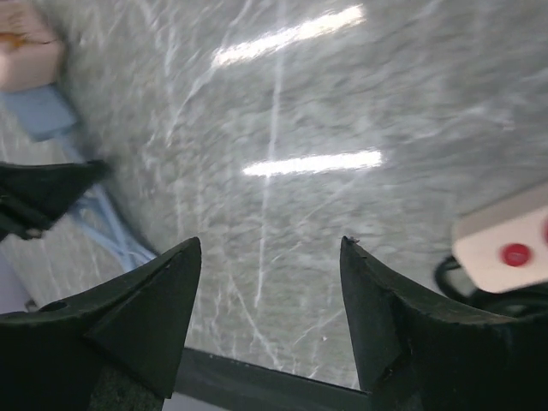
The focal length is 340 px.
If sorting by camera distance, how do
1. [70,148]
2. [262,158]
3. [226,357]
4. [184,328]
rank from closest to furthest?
1. [184,328]
2. [262,158]
3. [70,148]
4. [226,357]

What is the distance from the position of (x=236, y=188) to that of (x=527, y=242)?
225 millimetres

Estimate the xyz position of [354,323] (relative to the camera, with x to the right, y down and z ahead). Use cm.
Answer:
(2.6, 4.2, 11.7)

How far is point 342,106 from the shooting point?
0.783 feet

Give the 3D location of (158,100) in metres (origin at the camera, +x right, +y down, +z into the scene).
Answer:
(-0.113, -0.096, 0.310)

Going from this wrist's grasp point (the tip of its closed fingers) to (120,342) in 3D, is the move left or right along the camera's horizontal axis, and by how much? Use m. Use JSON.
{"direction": "left", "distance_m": 0.032}

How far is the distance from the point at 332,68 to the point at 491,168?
0.12 meters

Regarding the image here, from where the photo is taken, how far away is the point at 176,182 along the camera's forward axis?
350 millimetres

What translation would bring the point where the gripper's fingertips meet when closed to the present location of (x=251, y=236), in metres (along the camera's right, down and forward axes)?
(-0.024, 0.014, 0.188)

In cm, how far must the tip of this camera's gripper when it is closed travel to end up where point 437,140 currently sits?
14.3

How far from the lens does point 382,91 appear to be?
222 millimetres

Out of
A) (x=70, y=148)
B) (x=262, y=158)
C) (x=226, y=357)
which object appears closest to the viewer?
(x=262, y=158)

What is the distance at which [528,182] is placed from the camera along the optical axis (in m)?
0.21

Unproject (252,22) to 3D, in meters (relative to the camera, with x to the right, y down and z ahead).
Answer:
(-0.020, -0.130, 0.240)

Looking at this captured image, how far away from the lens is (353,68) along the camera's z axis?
8.82 inches

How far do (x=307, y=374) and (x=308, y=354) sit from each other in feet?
0.12

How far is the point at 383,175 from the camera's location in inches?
9.78

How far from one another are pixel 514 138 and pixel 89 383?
0.777 feet

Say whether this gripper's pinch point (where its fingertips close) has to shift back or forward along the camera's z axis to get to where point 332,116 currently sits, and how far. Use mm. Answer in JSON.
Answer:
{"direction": "forward", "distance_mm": 96}

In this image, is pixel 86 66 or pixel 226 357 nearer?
pixel 86 66

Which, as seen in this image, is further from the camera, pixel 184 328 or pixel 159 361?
pixel 184 328

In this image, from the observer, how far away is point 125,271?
45.8cm

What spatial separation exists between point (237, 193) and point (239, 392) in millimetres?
331

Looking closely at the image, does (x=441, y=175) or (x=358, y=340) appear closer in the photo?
(x=358, y=340)

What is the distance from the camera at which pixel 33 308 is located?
745 millimetres

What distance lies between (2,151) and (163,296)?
0.54 metres

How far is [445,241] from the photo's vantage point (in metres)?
0.25
